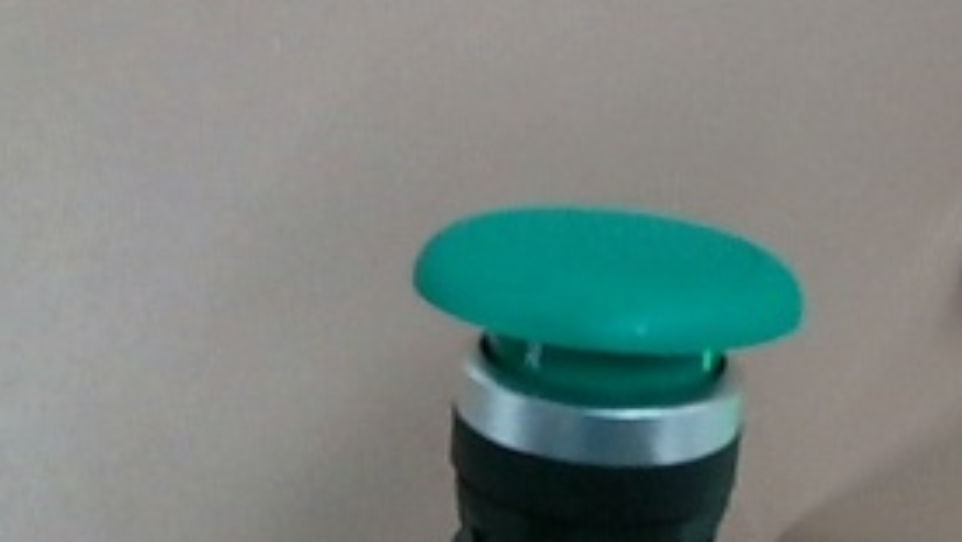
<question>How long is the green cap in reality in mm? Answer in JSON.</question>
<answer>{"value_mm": 37}</answer>
